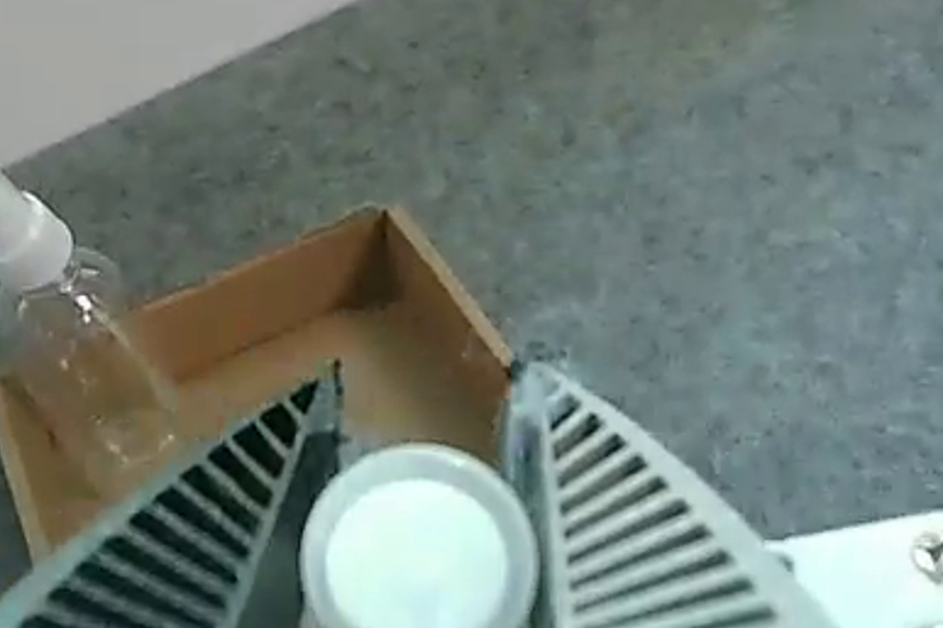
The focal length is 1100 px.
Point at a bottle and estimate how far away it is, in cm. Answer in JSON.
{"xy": [98, 397], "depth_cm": 34.5}
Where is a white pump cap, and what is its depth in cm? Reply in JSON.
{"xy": [13, 233], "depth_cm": 27.8}
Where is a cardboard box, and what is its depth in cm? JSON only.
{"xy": [365, 294], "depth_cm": 40.6}
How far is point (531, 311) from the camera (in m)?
0.41
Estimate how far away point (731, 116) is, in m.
0.46
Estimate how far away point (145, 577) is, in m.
0.10
